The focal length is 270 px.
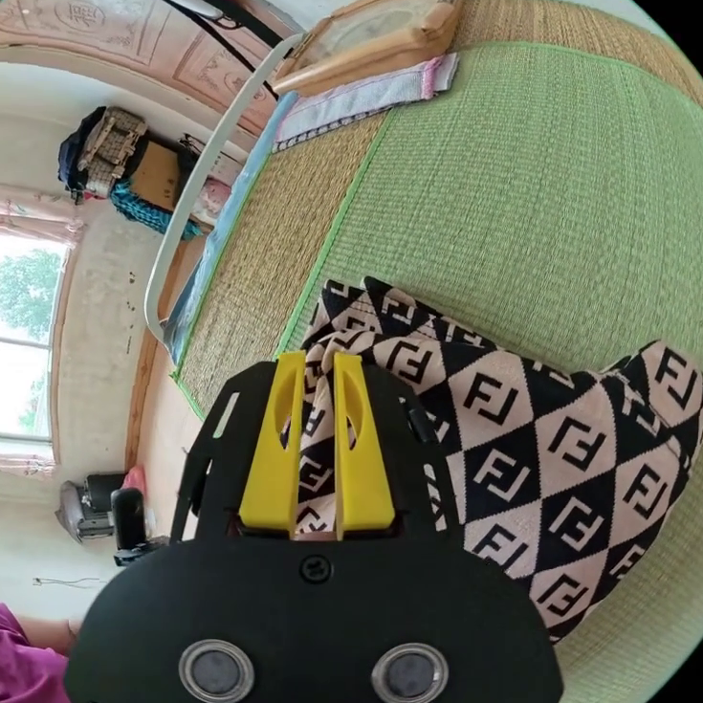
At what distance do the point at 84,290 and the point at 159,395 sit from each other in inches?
51.30

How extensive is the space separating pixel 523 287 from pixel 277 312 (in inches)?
12.38

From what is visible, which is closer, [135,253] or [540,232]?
[540,232]

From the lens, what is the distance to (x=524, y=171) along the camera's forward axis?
216 mm

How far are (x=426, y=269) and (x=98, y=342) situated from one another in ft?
10.163

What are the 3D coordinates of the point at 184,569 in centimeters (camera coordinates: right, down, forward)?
(-3.2, 4.4, 3.6)

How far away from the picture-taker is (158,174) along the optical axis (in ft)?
4.613

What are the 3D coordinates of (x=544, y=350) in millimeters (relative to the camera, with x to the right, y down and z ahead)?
(162, -2, 197)

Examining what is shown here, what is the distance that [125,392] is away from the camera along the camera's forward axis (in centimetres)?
232.4

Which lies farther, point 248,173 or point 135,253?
point 135,253

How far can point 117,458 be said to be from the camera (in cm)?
237.8

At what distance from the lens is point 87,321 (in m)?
1.817

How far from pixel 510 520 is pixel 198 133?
2.266m

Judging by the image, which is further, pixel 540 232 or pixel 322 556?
pixel 540 232

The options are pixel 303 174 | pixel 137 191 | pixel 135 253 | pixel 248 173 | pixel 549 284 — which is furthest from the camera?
pixel 135 253

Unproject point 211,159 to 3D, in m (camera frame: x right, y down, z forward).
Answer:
(-0.326, -0.479, 0.511)

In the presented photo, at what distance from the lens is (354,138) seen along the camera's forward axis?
35.9 centimetres

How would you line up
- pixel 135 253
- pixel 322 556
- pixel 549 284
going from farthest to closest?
pixel 135 253, pixel 549 284, pixel 322 556

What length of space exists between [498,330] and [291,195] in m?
0.398

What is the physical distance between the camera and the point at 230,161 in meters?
1.544

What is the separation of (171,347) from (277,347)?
1.348ft

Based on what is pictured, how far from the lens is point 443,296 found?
10.01 inches

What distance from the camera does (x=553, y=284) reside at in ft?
0.651
